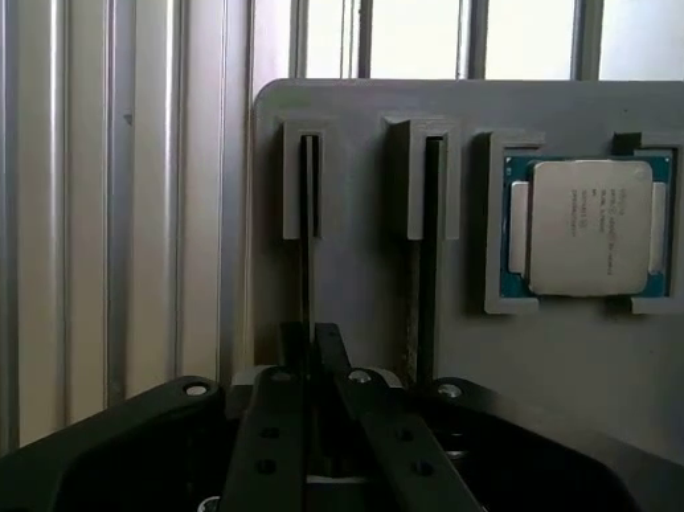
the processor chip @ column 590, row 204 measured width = 3.7 centimeters
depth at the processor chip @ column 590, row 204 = 16.0 centimeters
